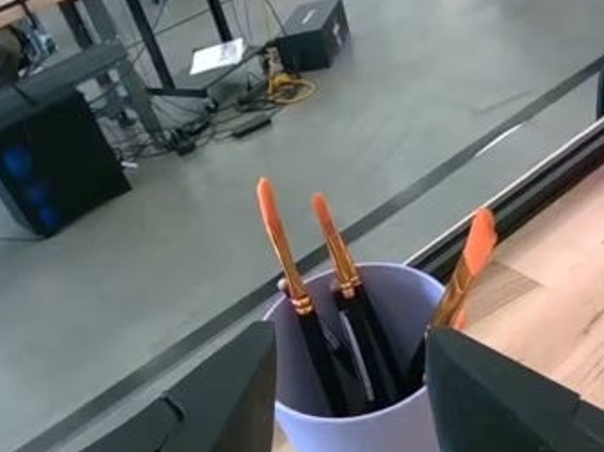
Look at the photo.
Input: Could you estimate how far the lilac cup at x=346, y=440 is from the camera (cm)?
Output: 19.1
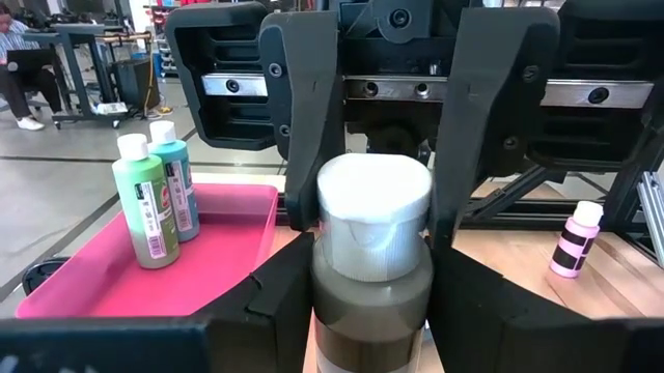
Input: Could you estimate how far the pink tray at x=208, y=280 is from the camera (cm)?
Output: 40.3
